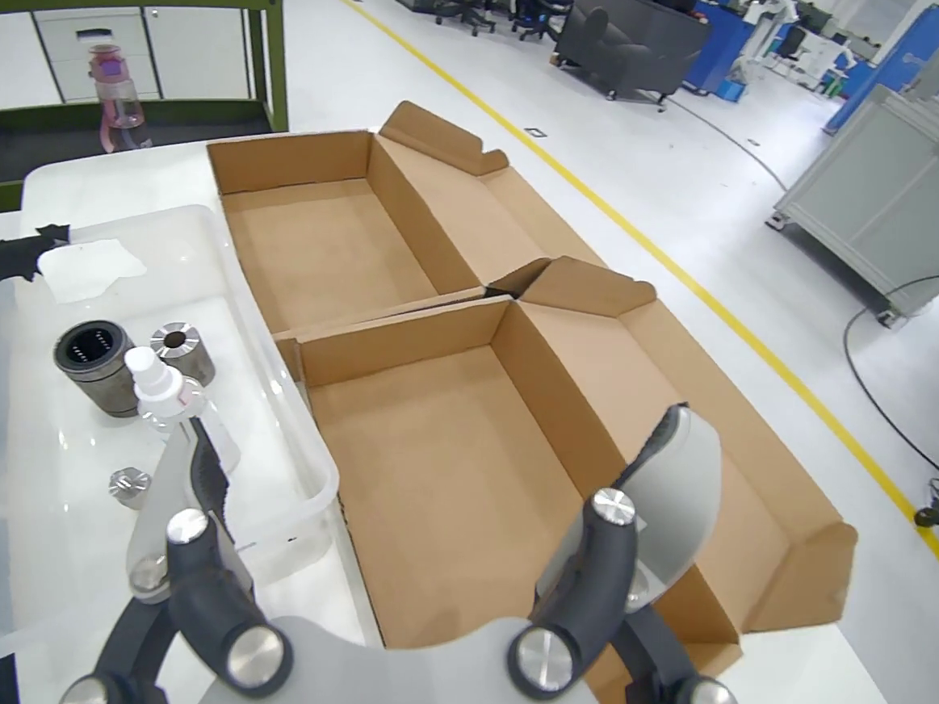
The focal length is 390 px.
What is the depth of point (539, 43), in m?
3.49
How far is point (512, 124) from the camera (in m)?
2.22
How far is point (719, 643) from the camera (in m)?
0.25
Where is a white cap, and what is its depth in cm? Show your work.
Location: (157, 383)
Edges: (147, 347), (169, 416)
Apparent size = sqrt((169 - 147)**2 + (416 - 347)**2) = 72 px
Physical size ~ 4.3 cm
Depth = focal length * physical size / apparent size = 390 * 4.3 / 72 = 23.3 cm
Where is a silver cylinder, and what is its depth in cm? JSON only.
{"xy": [178, 345], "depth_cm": 33.6}
